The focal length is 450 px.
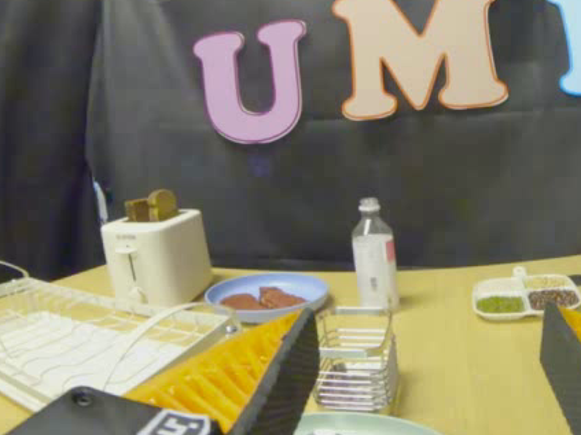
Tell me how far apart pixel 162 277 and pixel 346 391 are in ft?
1.332

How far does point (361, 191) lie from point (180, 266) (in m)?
0.454

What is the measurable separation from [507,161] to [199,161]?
0.722 metres

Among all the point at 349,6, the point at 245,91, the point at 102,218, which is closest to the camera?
the point at 349,6

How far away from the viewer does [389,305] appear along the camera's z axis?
565 mm

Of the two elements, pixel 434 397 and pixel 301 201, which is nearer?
pixel 434 397

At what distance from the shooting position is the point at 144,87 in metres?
1.095

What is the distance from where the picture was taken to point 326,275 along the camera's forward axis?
848 millimetres

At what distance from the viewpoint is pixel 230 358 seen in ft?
0.420

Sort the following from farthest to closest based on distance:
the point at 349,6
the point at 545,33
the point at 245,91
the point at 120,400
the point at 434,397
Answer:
the point at 245,91 → the point at 349,6 → the point at 545,33 → the point at 434,397 → the point at 120,400

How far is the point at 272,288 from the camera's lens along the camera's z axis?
748 millimetres

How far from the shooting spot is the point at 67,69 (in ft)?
3.406

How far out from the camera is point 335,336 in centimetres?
55.9

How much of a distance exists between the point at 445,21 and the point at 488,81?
0.608 ft

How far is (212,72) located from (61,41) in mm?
451

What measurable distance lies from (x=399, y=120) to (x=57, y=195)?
2.873 feet

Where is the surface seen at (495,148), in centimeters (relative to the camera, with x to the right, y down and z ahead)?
(42.4, -16.0, 85.9)

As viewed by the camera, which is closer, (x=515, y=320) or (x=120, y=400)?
(x=120, y=400)

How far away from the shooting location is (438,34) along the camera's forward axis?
2.809 feet

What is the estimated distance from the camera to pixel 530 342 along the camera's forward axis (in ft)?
1.469

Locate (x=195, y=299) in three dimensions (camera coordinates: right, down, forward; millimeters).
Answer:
(-171, 165, 764)

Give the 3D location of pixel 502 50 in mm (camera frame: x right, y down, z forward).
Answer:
(436, -405, 810)
